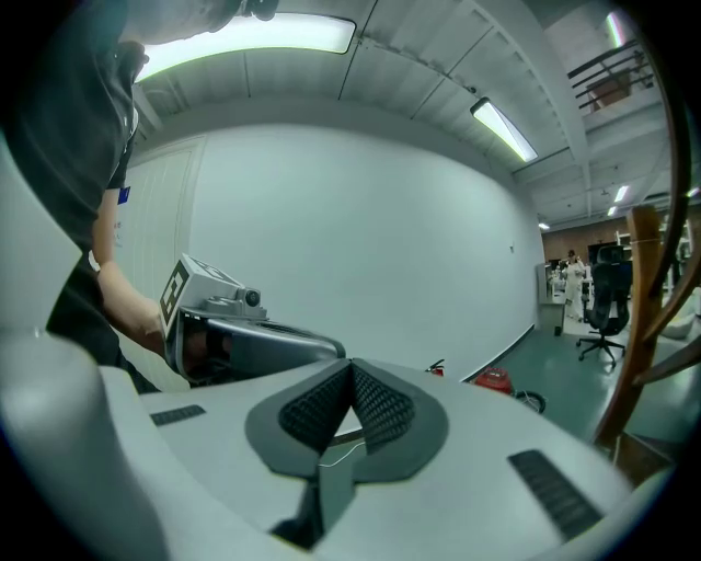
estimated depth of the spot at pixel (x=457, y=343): 114cm.
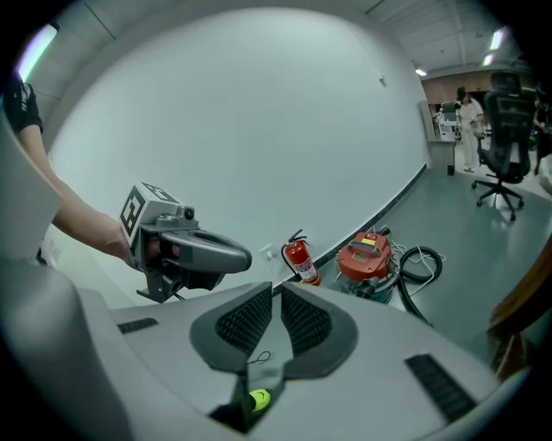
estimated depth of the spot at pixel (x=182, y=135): 50cm.
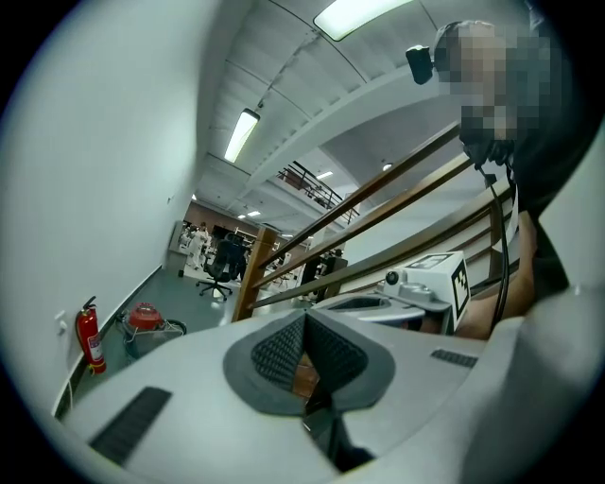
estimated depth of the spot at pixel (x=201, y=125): 136cm.
